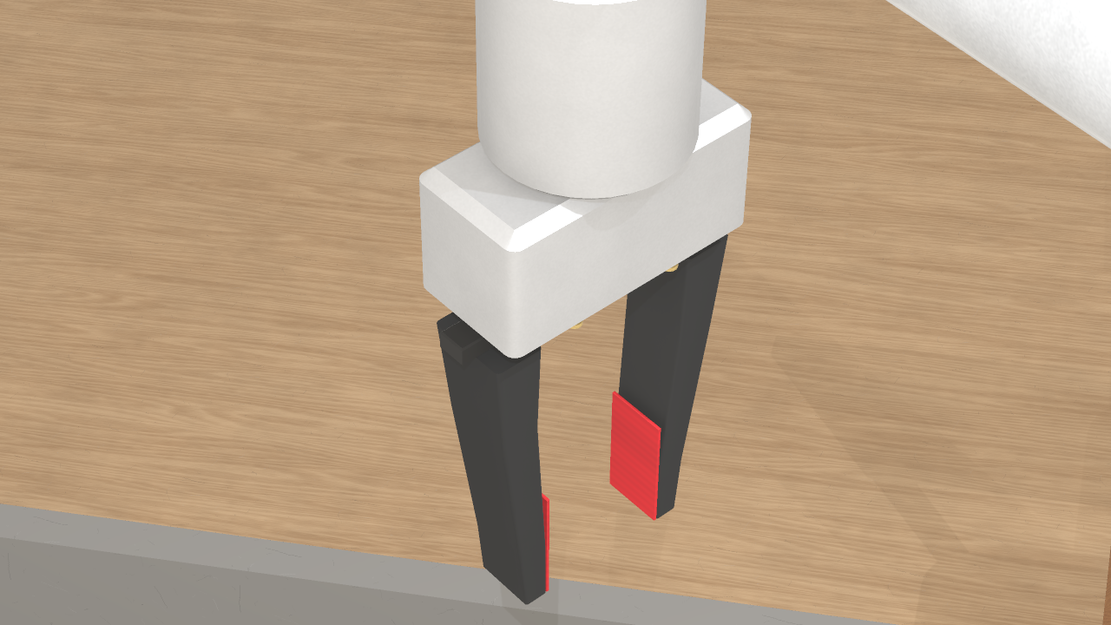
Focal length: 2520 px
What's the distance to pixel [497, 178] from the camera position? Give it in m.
0.63
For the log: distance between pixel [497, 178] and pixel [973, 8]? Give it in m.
0.24
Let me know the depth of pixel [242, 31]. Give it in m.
3.24
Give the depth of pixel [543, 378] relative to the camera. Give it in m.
2.68
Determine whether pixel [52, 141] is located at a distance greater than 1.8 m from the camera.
yes
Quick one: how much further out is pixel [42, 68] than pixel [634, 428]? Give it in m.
2.47
